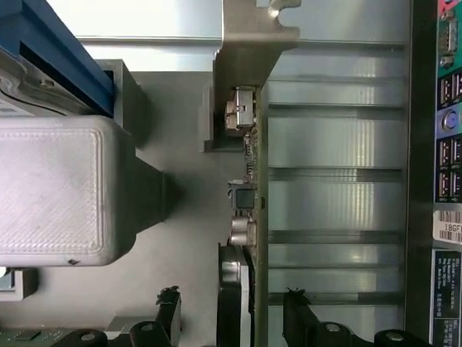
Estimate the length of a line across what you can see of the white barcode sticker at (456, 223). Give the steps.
Real size ≈ 1.7 cm
Edges: (456, 242), (457, 211)
Size in pixels = sqrt((457 - 456)^2 + (242 - 211)^2) = 31 px
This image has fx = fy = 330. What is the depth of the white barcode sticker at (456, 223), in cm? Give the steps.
Depth = focal length * real size / size in pixels = 330 * 1.7 / 31 = 18.1 cm
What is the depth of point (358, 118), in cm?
20.4
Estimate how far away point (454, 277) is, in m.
0.191
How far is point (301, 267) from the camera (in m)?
0.207
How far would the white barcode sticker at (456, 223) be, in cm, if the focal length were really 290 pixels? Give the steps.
Depth = focal length * real size / size in pixels = 290 * 1.7 / 31 = 15.9 cm
